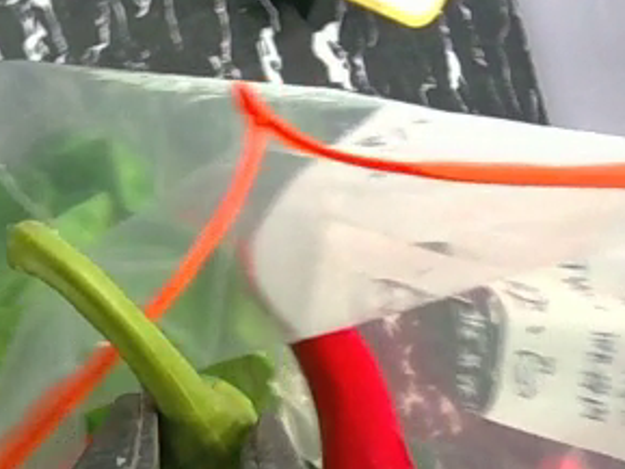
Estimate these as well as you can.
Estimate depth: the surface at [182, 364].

0.134 m

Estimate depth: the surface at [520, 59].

0.714 m

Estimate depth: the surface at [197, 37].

0.469 m

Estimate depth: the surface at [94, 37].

0.421 m

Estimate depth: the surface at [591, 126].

0.753 m

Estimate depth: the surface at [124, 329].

0.131 m

